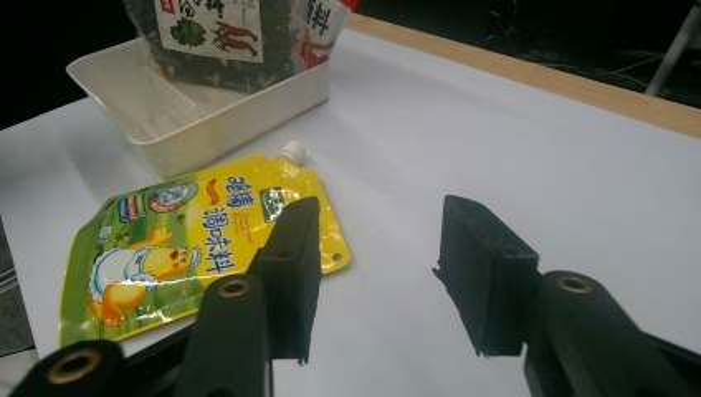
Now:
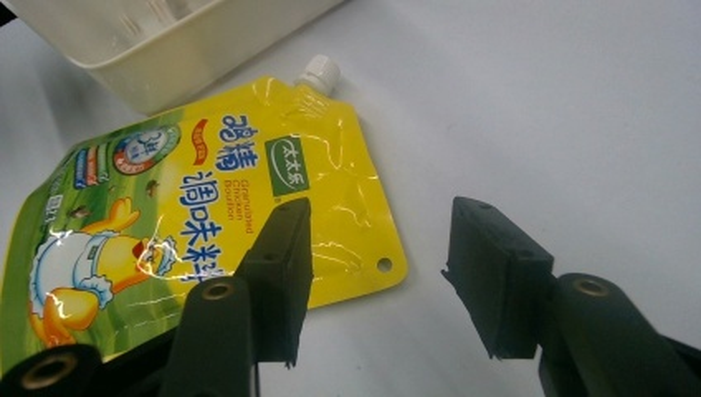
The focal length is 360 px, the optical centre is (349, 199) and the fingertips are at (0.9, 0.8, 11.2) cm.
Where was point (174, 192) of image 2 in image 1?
[198, 220]
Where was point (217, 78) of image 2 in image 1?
[219, 155]
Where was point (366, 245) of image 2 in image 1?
[325, 247]
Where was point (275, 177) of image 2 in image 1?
[265, 211]
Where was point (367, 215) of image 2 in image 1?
[325, 231]
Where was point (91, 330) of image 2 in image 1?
[138, 308]
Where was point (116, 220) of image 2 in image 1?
[155, 239]
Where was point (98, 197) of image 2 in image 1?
[139, 227]
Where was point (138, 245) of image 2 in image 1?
[173, 252]
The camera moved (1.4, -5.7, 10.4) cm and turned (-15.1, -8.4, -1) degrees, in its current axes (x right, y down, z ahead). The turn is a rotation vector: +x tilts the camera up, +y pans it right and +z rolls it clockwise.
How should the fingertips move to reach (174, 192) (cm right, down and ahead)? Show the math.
In image 1: (198, 220)
Lens distortion: small
Without the rotation = (198, 220) rotated by (15.1, 8.4, 1) degrees = (255, 123)
Shift in x = 255 - 174 = 81 px
Pixels from centre = 255 - 349 = -94 px
Depth = (focal length * move right - pixels from centre * move ahead) / shift = (360 * 1.4 - (-94) * 10.4) / 81 = (504 - (-977.6)) / 81 = 1481.6 / 81 = 18.3 cm
Right of the camera = (x - centre x) * depth / focal length = (174 - 349) * 18.3 / 360 = -8.9 cm
Down from the camera = (y - centre y) * depth / focal length = (192 - 199) * 18.3 / 360 = -0.4 cm
From the fingertips = (right, down, depth) - fingertips = (-8.9, -0.4, 18.3) - (0.9, 0.8, 11.2) = (-9.8, -1.2, 7.1) cm
Would the fingertips close on that exact spot? no
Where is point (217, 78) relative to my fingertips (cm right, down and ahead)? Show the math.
In image 1: (219, 155)
Lens distortion: small
Without the rotation = (219, 155) rotated by (15.1, 8.4, 1) degrees = (271, 55)
Shift in x = 271 - 217 = 54 px
Pixels from centre = 271 - 349 = -78 px
Depth = (focal length * move right - pixels from centre * move ahead) / shift = (360 * 1.4 - (-78) * 10.4) / 54 = (504 - (-811.2)) / 54 = 1315.2 / 54 = 24.4 cm
Right of the camera = (x - centre x) * depth / focal length = (217 - 349) * 24.4 / 360 = -8.9 cm
Down from the camera = (y - centre y) * depth / focal length = (78 - 199) * 24.4 / 360 = -8.2 cm
From the fingertips = (right, down, depth) - fingertips = (-8.9, -8.2, 24.4) - (0.9, 0.8, 11.2) = (-9.8, -9.0, 13.2) cm
Would the fingertips close on that exact spot? no
